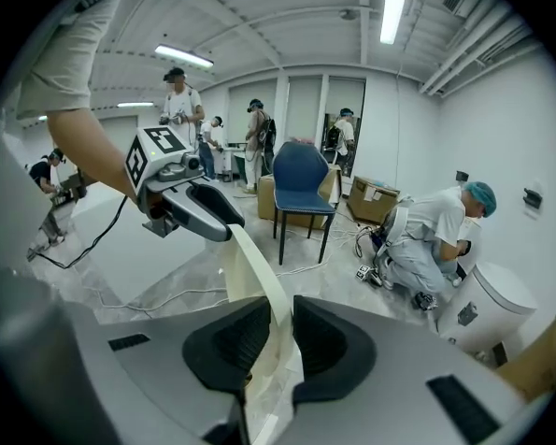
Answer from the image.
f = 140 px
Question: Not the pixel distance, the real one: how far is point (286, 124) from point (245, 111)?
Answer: 1.36 m

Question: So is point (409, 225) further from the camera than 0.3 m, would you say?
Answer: yes

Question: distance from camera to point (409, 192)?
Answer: 2.25 m

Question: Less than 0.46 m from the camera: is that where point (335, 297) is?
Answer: no

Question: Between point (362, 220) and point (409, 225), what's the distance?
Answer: 1.23 m

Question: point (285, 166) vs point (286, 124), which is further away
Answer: point (286, 124)

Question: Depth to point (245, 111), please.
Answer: 3.40 m

